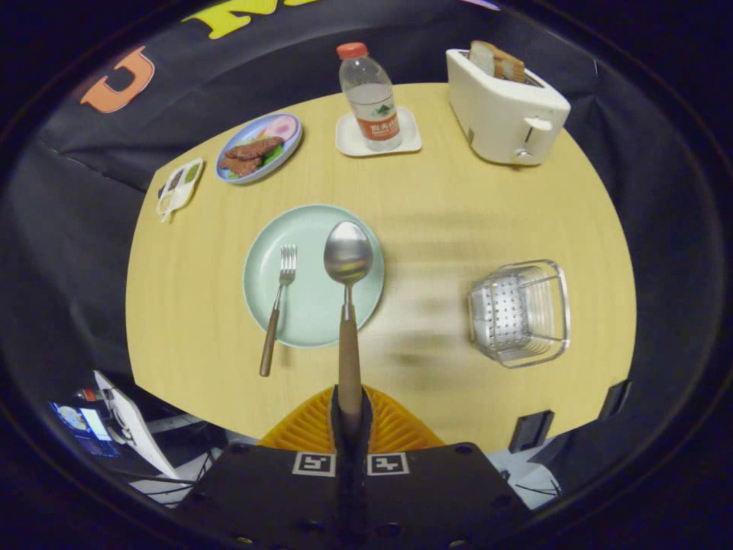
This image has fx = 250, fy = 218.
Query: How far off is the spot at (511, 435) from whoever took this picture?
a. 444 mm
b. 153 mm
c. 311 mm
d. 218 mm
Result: d. 218 mm
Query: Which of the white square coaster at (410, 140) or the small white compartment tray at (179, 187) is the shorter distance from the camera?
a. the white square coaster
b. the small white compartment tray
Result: a. the white square coaster
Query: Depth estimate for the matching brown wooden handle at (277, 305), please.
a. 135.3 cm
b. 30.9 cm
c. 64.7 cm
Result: b. 30.9 cm
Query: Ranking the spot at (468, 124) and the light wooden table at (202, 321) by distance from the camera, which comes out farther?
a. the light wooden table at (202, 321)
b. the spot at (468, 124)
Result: a. the light wooden table at (202, 321)
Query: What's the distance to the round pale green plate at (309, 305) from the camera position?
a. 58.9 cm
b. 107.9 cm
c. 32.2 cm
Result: c. 32.2 cm
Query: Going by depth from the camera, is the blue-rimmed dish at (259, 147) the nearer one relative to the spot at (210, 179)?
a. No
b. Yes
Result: b. Yes
